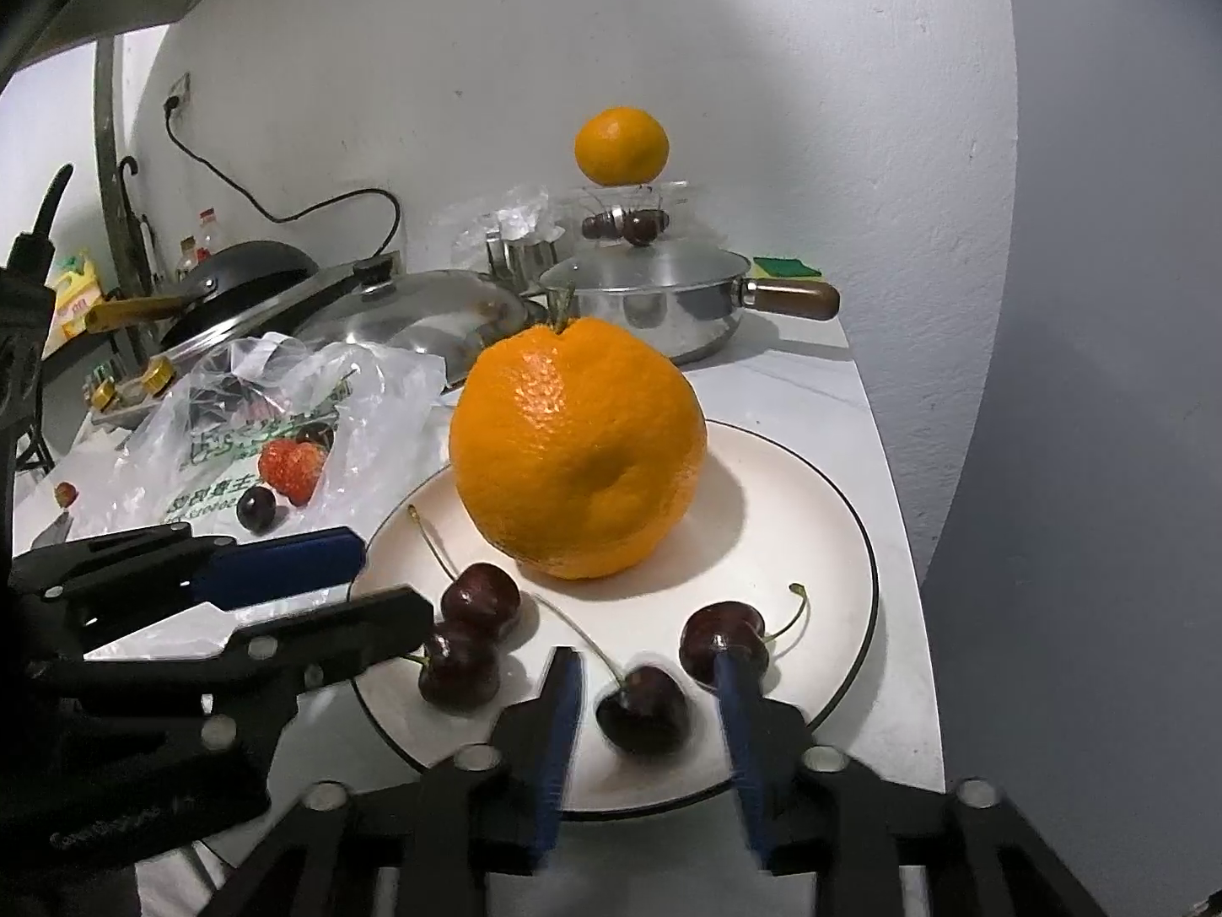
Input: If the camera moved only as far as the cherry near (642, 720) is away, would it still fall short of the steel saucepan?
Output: yes
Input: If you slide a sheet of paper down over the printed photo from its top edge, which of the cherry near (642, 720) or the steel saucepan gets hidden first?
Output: the steel saucepan
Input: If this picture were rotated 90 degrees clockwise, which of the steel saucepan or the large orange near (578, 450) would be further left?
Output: the large orange
